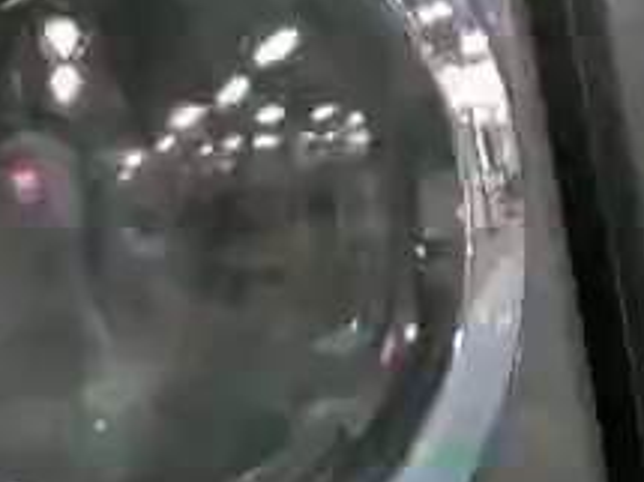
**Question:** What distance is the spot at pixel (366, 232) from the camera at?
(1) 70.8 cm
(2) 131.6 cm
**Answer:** (1)

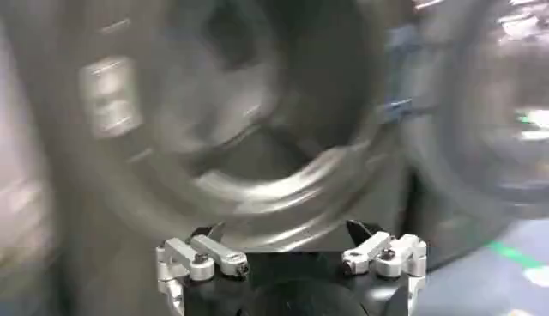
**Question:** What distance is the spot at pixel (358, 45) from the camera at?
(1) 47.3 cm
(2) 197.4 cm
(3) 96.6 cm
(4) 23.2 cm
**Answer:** (1)

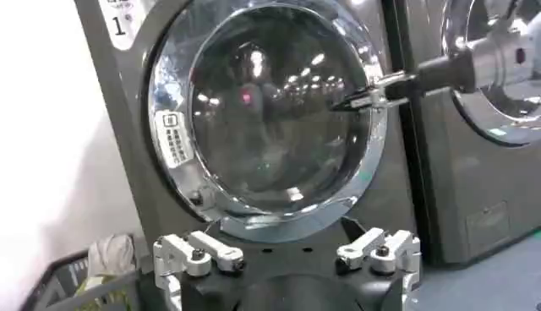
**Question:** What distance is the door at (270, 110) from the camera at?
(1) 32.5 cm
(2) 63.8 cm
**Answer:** (2)

